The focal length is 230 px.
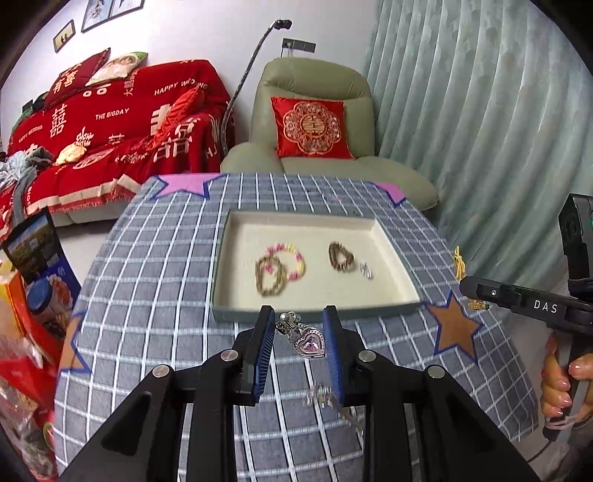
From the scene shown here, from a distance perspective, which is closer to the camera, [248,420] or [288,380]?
[248,420]

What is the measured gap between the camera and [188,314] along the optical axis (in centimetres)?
26.4

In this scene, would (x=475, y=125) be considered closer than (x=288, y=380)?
No

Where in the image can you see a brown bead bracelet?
[270,276]

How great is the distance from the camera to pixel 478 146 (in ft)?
2.139

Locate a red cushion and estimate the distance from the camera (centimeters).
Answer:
(311, 128), 104.5 centimeters

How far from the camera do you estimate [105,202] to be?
828 millimetres

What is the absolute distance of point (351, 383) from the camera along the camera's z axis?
0.213 ft

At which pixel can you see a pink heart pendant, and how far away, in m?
(310, 340), 0.122 m

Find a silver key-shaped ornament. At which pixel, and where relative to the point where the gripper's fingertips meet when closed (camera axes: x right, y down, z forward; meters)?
(330,402), offset (0.035, 0.129, 0.081)

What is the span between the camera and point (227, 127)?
1284 millimetres

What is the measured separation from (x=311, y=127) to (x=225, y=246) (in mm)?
960

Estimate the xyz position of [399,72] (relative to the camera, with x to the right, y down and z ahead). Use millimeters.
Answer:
(640, -1161, 1010)

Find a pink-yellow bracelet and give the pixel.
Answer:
(292, 261)

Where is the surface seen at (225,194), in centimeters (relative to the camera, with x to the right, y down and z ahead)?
(-16.8, -13.5, 49.1)

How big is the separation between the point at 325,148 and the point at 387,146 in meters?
0.531

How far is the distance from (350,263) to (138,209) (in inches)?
17.81

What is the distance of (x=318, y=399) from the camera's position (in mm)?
213

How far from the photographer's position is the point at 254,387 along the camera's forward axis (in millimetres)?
63

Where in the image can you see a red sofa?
(111, 122)

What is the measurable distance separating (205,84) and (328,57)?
96.7cm

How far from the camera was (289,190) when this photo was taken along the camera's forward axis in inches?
21.39

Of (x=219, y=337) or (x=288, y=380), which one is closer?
(x=288, y=380)
